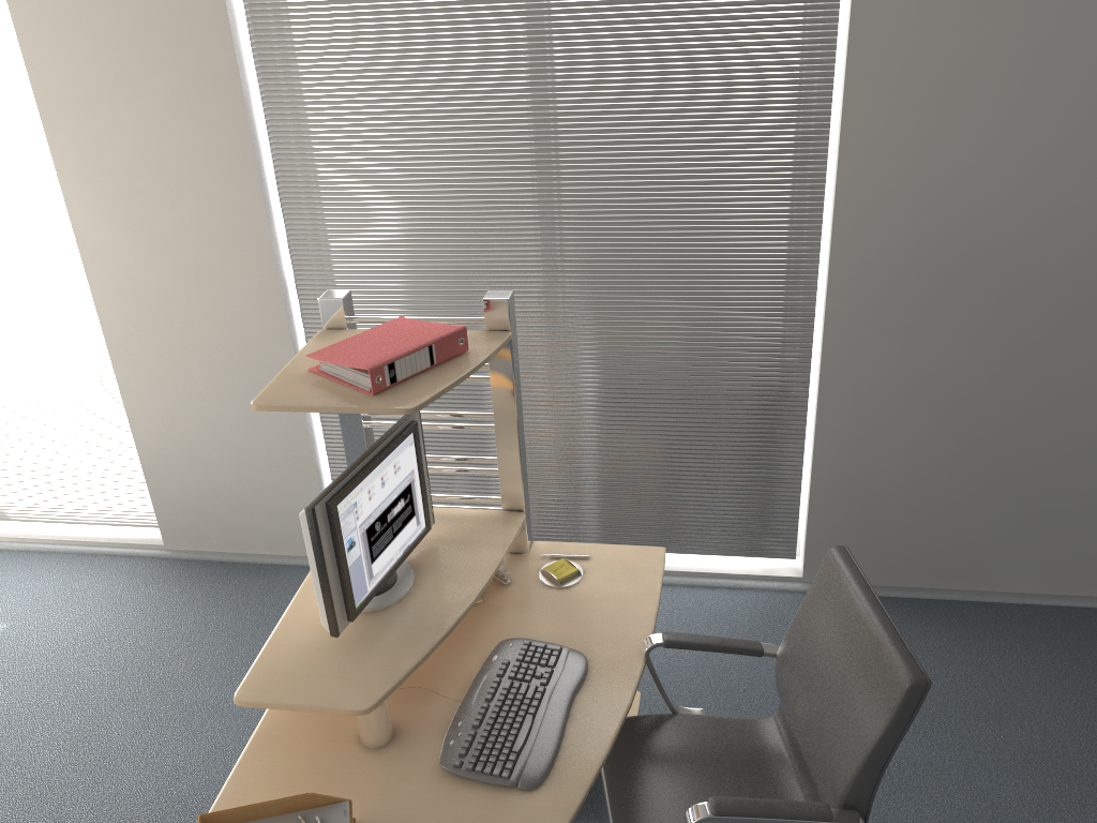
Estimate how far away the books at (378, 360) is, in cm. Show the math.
Edge pixels: (331, 378), (458, 325)
Real span ~ 35.2 cm
Span in the image = sqrt((458 - 331)**2 + (378 - 325)**2) = 138 px
Focal length ~ 950 px
Distance = focal length * real span / span in the image = 950 * 35.2 / 138 = 242.3 cm
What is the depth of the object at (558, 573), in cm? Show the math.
Edge pixels: (538, 573), (582, 573)
Real span ~ 13.0 cm
Span in the image = 582 - 538 = 44 px
Distance = focal length * real span / span in the image = 950 * 13.0 / 44 = 280.7 cm
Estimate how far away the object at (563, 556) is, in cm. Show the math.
Edge pixels: (541, 555), (590, 557)
Real span ~ 14.8 cm
Span in the image = sqrt((590 - 541)**2 + (557 - 555)**2) = 49 px
Distance = focal length * real span / span in the image = 950 * 14.8 / 49 = 286.9 cm
